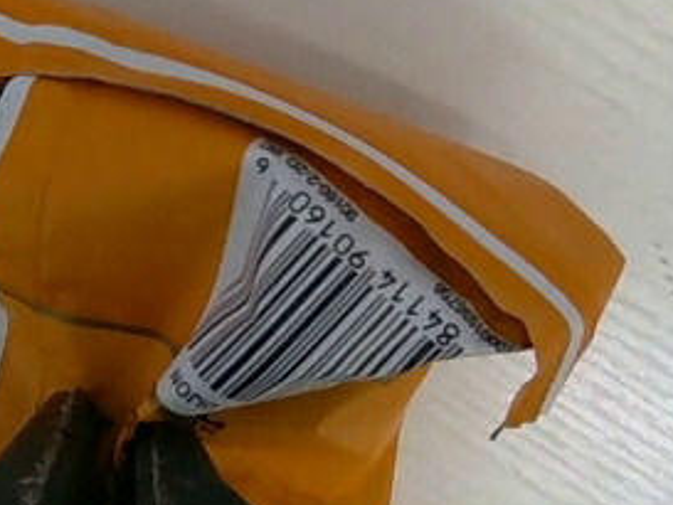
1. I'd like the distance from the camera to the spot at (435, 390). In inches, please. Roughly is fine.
around 7in
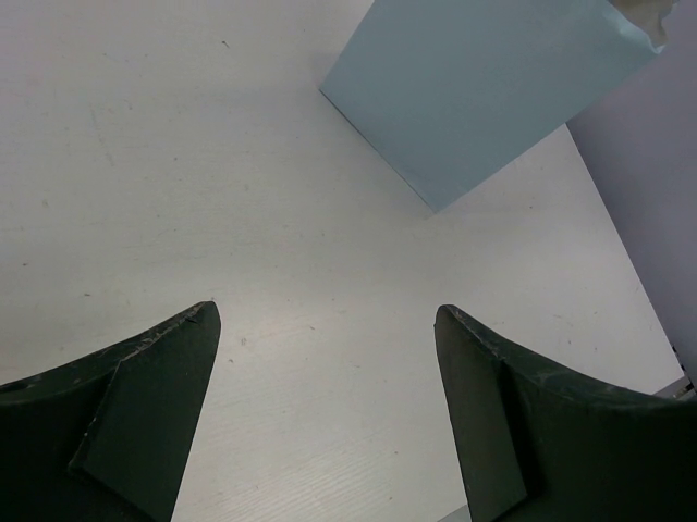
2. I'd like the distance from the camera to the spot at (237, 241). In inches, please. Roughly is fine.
around 16in
